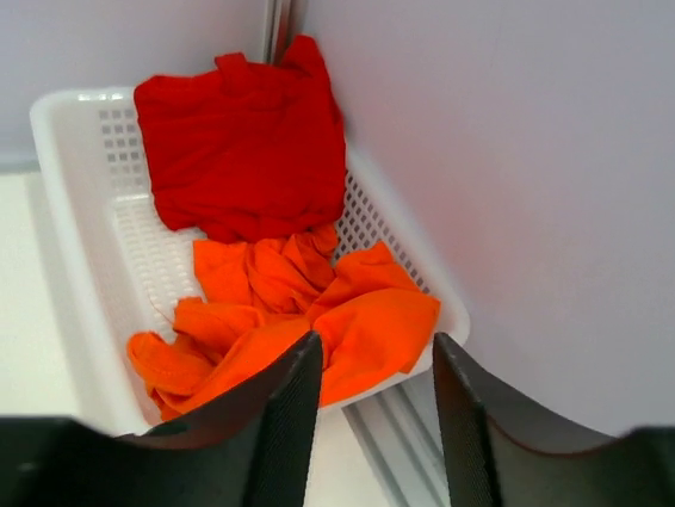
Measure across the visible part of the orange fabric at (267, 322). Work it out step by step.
Physical size ≈ 21.6 cm
Opposite edges: (131, 339), (437, 301)
Apparent size = √((437 − 131)² + (339 − 301)²) = 308 px
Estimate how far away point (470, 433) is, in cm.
8.5
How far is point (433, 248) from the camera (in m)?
0.412
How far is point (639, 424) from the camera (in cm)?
28.5
